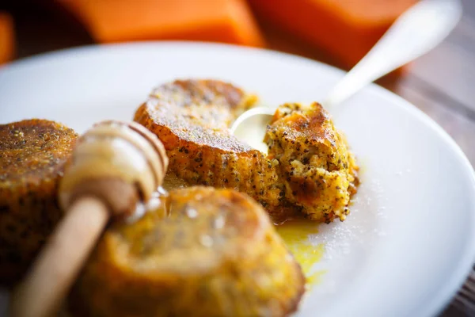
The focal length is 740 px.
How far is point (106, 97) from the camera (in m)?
0.302
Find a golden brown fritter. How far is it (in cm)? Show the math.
Location: (242, 164)
Edges: (144, 104), (350, 194)
Span in the image = sqrt((350 - 144)^2 + (194 - 104)^2) = 225 px
Actual span: about 7.4 cm
Depth = focal length * actual span / span in the image = 740 * 7.4 / 225 = 24.3 cm
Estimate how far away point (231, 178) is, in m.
0.237
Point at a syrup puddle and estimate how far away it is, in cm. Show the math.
Location: (303, 247)
Edges: (293, 220), (317, 283)
Span in the image = sqrt((317 - 293)^2 + (283 - 220)^2) = 67 px
Actual span: about 2.2 cm
Depth = focal length * actual span / span in the image = 740 * 2.2 / 67 = 24.3 cm
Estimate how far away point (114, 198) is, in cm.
19.5
